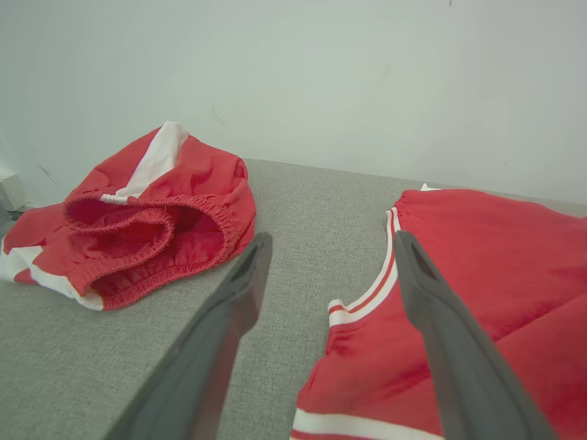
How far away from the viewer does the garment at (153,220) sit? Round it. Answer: 22 cm
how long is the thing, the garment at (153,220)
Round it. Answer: 21 cm
